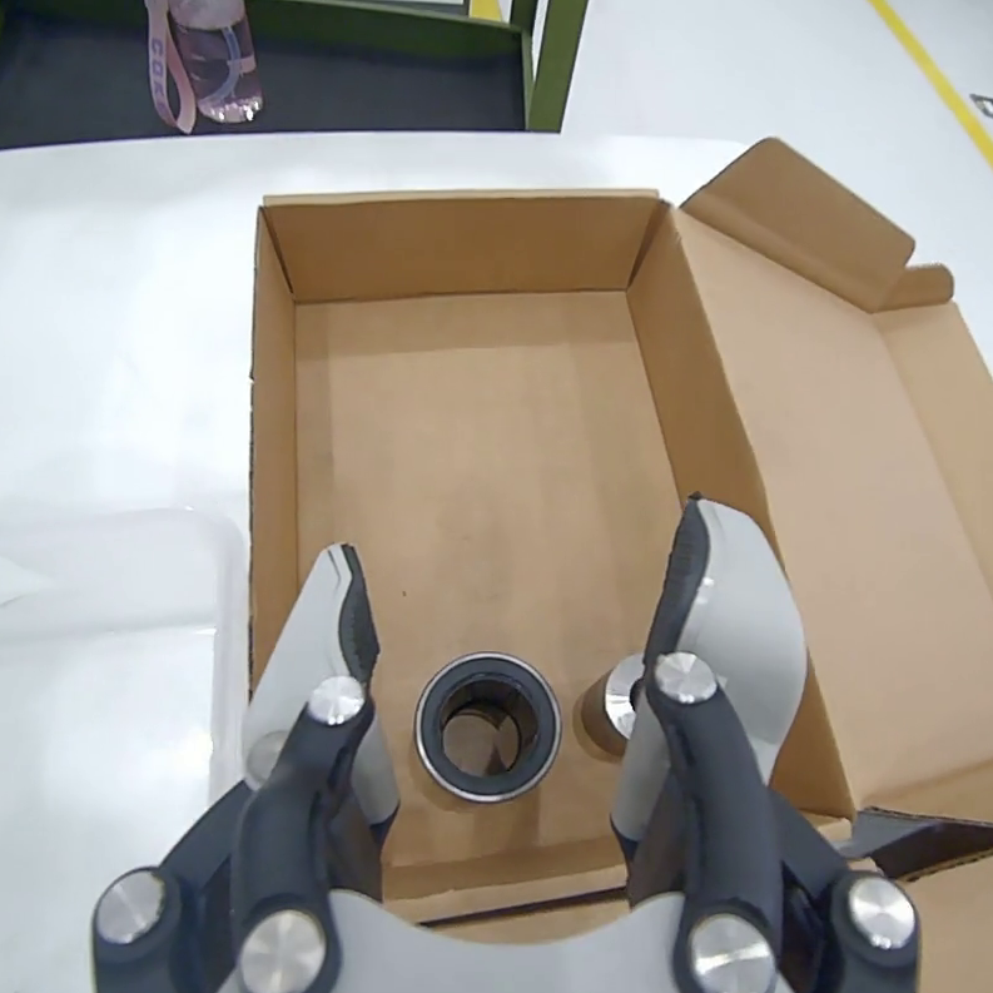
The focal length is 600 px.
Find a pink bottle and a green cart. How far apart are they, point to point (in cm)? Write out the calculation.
Pink bottle: pixel (192, 48), depth ~ 58.9 cm
Green cart: pixel (380, 90), depth ~ 69.2 cm
Gap in the image plane ~ 17.3 cm
Depth gap = 69.2 - 58.9 = 10.3 cm
Straight-line distance = sqrt(gap in the image plane**2 + depth gap**2) = sqrt(17.3**2 + 10.3**2) = 20.1 cm
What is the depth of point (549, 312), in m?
0.364
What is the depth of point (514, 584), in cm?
30.2
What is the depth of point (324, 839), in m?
0.071
